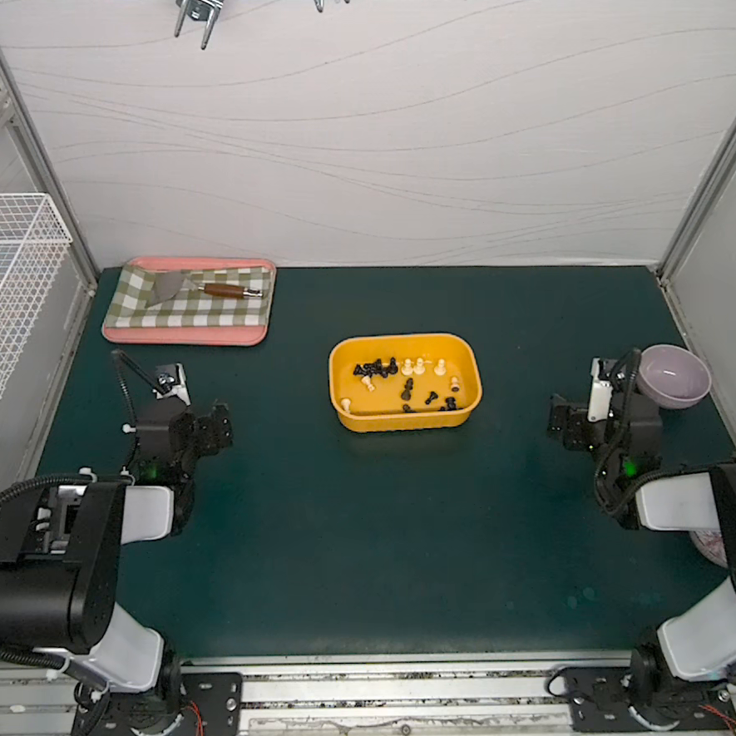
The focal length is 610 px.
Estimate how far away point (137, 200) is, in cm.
113.7
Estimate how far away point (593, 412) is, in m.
0.873
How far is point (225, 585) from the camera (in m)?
0.822
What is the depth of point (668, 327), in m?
1.169
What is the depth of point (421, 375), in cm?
107.0
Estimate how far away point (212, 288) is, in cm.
118.2
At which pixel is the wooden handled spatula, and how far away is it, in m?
(167, 285), 1.204 m
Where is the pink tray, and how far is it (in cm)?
(232, 335), 112.8 cm
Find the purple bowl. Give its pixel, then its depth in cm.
(668, 376), 104.9 cm
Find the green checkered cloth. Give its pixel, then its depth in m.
(130, 305), 1.170 m
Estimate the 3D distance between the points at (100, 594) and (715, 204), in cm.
115.7
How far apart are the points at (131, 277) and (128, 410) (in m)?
0.536
